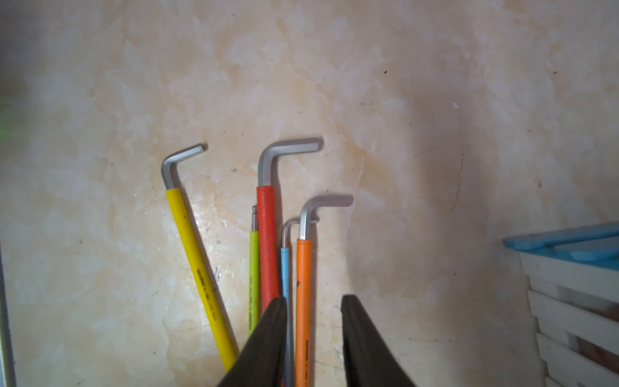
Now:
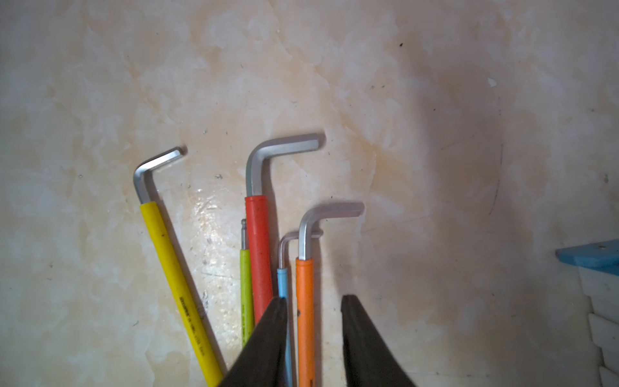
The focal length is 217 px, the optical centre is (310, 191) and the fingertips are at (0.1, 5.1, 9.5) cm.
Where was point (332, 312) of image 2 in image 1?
[325, 286]
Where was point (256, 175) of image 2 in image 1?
[267, 169]
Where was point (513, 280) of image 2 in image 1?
[470, 262]
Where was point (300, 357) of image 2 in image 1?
[297, 322]
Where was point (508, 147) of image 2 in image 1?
[467, 157]
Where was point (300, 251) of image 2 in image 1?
[301, 232]
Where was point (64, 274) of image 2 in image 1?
[92, 249]
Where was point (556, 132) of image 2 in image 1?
[503, 146]
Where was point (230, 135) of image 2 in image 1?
[245, 136]
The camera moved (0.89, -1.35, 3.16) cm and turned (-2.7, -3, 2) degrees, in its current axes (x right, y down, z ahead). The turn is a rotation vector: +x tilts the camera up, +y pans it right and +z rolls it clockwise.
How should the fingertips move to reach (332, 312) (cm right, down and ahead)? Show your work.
Match in image 1: (325, 286)
Lens distortion: small
Without the rotation = (325, 286) rotated by (2.7, 3, -2) degrees = (339, 274)
Parallax in y = 274 - 312 = -38 px
Pixels from centre = 274 - 191 = 83 px
Depth = (focal length * move down - pixels from centre * move ahead) / parallax = (217 * (-1.35) - 83 * 3.16) / (-38) = (-292.95 - 262.28) / (-38) = -555.23 / (-38) = 14.6 cm
Right of the camera: about 1.5 cm
Down from the camera: about 7.6 cm
Offset = (right, down, depth) - fingertips = (1.5, 7.6, 14.6) - (0.1, 5.1, 9.5) = (1.4, 2.5, 5.1) cm
Would the fingertips close on that exact spot? no
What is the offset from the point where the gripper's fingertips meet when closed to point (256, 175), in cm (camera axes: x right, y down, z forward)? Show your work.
Match in image 1: (267, 169)
Lens distortion: small
Without the rotation = (267, 169) rotated by (2.7, 3, -2) degrees = (278, 160)
Parallax in x = 278 - 256 = 22 px
Pixels from centre = 278 - 310 = -32 px
Depth = (focal length * move right - pixels from centre * move ahead) / parallax = (217 * 0.89 - (-32) * 3.16) / 22 = (193.13 - (-101.12)) / 22 = 294.25 / 22 = 13.4 cm
Right of the camera = (x - centre x) * depth / focal length = (256 - 310) * 13.4 / 217 = -3.3 cm
Down from the camera = (y - centre y) * depth / focal length = (175 - 191) * 13.4 / 217 = -1.0 cm
Offset = (right, down, depth) - fingertips = (-3.3, -1.0, 13.4) - (0.1, 5.1, 9.5) = (-3.4, -6.1, 3.9) cm
Would the fingertips close on that exact spot? no
